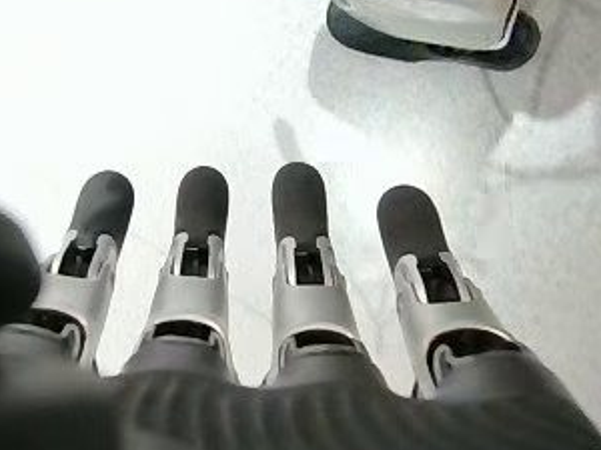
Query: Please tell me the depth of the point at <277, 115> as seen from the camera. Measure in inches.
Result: About 20.4 inches.
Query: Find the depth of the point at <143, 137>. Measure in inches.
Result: About 21.2 inches.
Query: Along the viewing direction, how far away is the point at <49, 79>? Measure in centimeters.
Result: About 54.2 centimeters.
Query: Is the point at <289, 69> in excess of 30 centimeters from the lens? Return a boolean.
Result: True
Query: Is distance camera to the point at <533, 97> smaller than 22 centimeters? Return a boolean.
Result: False
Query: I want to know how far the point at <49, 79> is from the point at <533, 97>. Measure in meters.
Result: About 0.423 meters.
